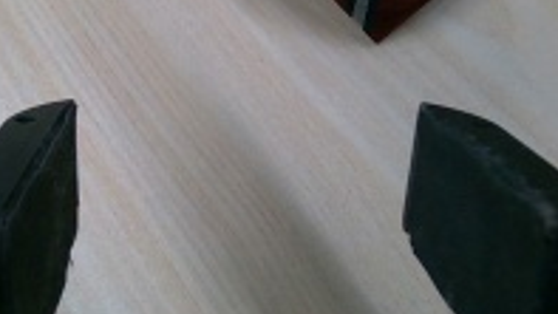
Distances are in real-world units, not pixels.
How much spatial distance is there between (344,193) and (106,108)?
0.07m

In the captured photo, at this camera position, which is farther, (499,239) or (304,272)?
(304,272)

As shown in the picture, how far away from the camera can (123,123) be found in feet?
0.53

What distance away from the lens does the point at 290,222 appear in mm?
157

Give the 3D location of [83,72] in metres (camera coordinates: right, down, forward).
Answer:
(-0.054, -0.023, 0.164)

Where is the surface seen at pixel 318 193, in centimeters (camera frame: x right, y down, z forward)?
(0.9, 0.9, 15.8)

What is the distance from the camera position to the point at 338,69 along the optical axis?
0.17 metres

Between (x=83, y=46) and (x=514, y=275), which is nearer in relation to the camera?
(x=514, y=275)

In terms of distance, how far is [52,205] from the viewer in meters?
0.08

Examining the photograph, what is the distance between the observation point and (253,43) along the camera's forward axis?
0.546 feet

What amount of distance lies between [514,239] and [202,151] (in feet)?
0.31

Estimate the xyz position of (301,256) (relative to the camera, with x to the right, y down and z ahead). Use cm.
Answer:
(0.5, 2.4, 15.5)

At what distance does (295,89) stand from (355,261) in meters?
0.05

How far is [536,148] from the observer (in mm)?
162

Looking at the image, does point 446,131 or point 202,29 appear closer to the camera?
point 446,131

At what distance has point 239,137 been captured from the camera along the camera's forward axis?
0.16m

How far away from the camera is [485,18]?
16.9 cm

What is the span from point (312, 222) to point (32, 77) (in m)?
0.09

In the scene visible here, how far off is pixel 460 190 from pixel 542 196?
16mm

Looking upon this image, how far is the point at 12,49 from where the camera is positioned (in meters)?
0.17

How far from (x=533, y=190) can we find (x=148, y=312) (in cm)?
10.3
